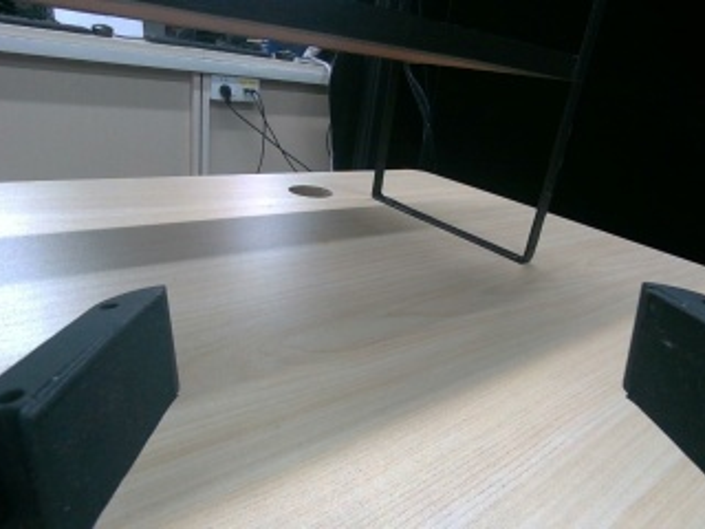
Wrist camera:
Query: Estimate the camera's range to pixel (651, 369).
A) 0.09 m
B) 0.03 m
C) 0.16 m
D) 0.05 m
Result: A
Query: Which is the more distant of pixel (600, 159) and the thin shelf leg at (545, 203)?
A) the thin shelf leg at (545, 203)
B) pixel (600, 159)
Result: B
Query: Find the distance between pixel (139, 150) and the camera.
A) 0.84 m
B) 0.25 m
C) 1.55 m
D) 0.45 m
Result: C
